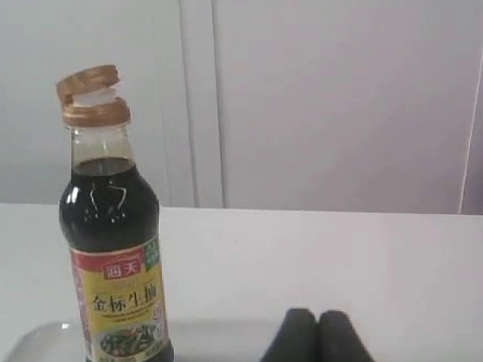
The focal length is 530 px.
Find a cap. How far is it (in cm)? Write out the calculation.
Pixel: (91, 104)
Opposite edges: (85, 70), (98, 125)
Span in the image = √((98 - 85)² + (125 - 70)²) = 57 px
Physical span ≈ 3.5 cm
Distance from the camera = focal length × physical span / span in the image = 530 × 3.5 / 57 = 32.5 cm
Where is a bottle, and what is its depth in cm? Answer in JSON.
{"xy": [109, 204], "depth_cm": 35.7}
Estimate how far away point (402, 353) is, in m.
0.478
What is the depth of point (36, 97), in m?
1.143
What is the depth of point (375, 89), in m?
1.132
